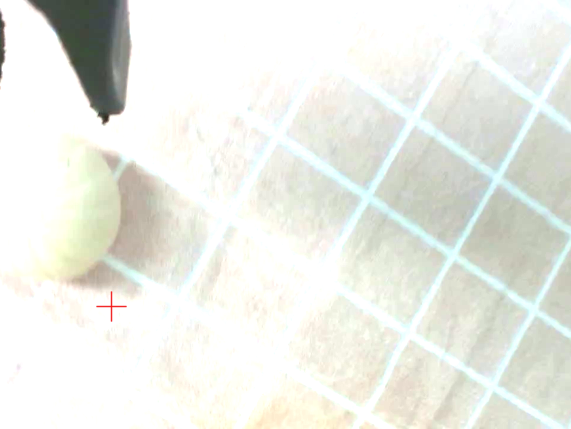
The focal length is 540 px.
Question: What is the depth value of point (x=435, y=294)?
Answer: 25.6 cm.

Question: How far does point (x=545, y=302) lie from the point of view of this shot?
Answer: 27.0 cm.

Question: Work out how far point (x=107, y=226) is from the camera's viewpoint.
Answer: 19.6 cm.

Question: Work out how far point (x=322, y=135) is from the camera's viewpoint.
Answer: 23.9 cm.

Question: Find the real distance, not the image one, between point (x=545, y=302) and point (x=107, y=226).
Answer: 20.8 cm.

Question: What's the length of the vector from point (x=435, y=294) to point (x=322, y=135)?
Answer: 9.1 cm.

